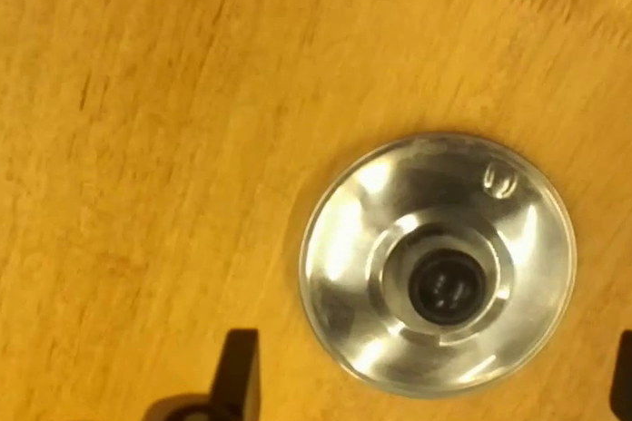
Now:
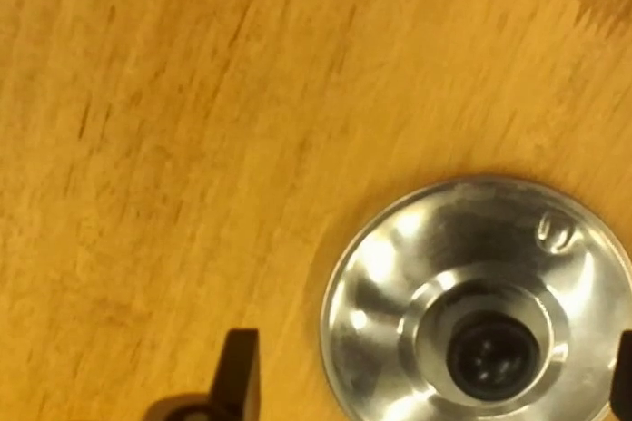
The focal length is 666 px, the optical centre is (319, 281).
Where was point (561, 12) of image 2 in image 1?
out of view
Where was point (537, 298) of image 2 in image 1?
[485, 238]
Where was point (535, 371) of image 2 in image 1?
[484, 301]
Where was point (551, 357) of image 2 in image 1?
[498, 291]
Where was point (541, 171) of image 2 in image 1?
[487, 128]
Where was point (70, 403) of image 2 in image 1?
[76, 348]
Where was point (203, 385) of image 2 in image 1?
[197, 328]
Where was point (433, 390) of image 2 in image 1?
[401, 323]
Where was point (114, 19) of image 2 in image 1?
[110, 1]
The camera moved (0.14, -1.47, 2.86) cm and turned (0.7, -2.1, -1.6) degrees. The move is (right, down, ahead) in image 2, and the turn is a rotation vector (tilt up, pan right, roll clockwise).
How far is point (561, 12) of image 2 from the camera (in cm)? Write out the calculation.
In image 1: out of view, so can't triangulate
Estimated depth ~ 18.1 cm
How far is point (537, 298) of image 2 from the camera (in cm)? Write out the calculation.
In image 1: (485, 238)
Lens distortion: small
Corrected for the turn = (485, 238) rotated by (-0.7, 2.1, 1.6) degrees = (512, 251)
Shift in y = 251 - 298 = -47 px
Pixels from centre = 251 - 281 = -30 px
Depth = (focal length * move down - pixels from centre * move ahead) / shift = (666 * (-1.47) - (-30) * 2.86) / (-47) = (-979.02 - (-85.8)) / (-47) = -893.22 / (-47) = 19.0 cm
